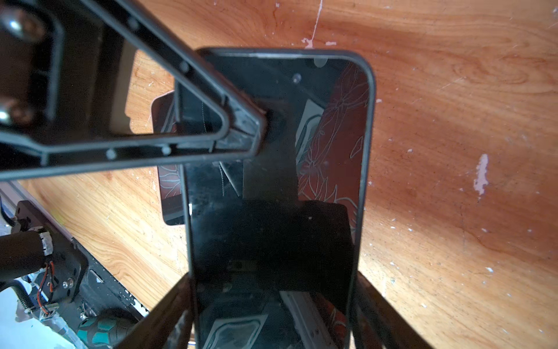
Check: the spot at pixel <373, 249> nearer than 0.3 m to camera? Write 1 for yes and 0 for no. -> 1
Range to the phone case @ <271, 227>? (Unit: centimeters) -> 8.2 cm.
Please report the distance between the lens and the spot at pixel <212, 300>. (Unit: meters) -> 0.086 m.
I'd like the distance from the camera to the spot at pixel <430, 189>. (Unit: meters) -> 0.158 m.
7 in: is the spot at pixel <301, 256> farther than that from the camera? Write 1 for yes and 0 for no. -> 0
